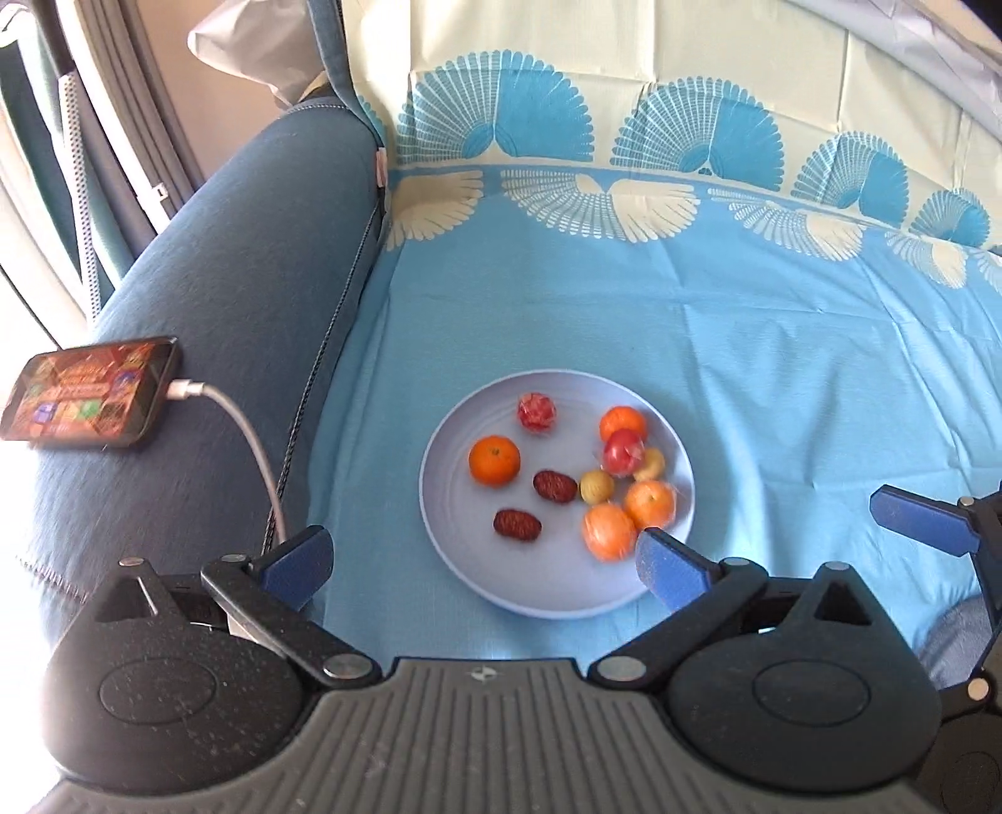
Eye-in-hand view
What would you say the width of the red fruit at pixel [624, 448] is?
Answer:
Approximately 29 millimetres.
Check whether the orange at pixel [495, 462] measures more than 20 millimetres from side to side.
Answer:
Yes.
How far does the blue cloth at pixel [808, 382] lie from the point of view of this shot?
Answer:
Approximately 382 millimetres.
